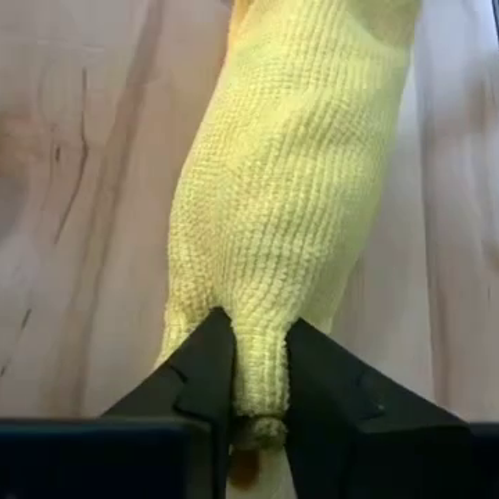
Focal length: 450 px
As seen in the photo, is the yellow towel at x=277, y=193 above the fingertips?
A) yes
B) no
A)

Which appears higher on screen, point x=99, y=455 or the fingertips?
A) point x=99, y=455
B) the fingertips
B)

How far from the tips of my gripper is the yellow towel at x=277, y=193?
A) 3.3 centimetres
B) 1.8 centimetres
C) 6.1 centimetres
A)

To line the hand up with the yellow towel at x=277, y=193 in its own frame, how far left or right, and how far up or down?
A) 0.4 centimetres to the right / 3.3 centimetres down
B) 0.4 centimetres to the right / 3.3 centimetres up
B)

